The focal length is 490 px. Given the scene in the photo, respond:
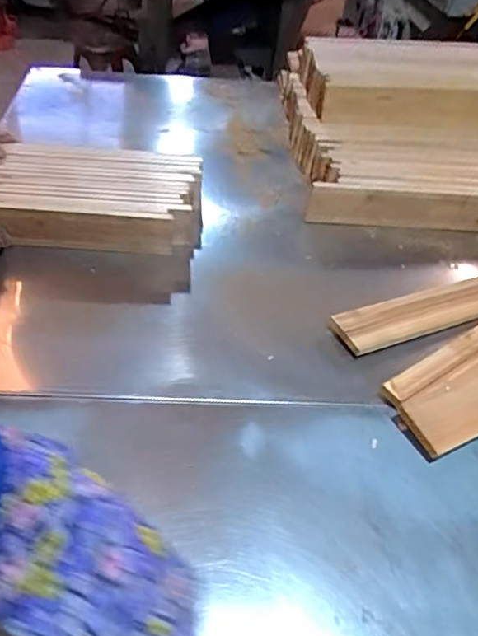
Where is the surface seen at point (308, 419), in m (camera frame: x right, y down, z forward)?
(0.094, 0.144, 0.668)

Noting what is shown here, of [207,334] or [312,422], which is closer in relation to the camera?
[312,422]

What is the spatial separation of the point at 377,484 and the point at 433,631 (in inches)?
6.72

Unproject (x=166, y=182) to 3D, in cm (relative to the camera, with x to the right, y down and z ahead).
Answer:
(-13.6, -24.1, 93.2)

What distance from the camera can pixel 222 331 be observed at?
782 mm

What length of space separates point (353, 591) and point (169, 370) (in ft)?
1.233

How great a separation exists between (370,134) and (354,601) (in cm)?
92.2

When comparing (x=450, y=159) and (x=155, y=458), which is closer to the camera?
(x=155, y=458)

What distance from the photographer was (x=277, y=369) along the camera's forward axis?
0.736 m

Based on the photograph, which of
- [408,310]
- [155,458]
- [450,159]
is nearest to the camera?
[155,458]

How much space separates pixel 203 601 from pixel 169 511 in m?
0.109

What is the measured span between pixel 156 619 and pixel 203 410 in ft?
1.199

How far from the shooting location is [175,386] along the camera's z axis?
687mm

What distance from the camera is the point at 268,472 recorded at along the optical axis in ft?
1.974

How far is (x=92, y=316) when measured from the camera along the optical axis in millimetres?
787

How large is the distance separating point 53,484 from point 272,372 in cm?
45.3

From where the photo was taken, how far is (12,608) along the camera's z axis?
0.287m

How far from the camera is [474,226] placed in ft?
3.167

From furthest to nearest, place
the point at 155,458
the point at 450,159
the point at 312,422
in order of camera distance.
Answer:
1. the point at 450,159
2. the point at 312,422
3. the point at 155,458

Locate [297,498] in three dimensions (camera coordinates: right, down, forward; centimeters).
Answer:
(7.2, 22.5, 58.2)

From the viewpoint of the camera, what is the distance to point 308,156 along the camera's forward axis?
111.2 cm

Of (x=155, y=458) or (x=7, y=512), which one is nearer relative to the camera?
(x=7, y=512)

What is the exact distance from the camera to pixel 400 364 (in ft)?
2.453
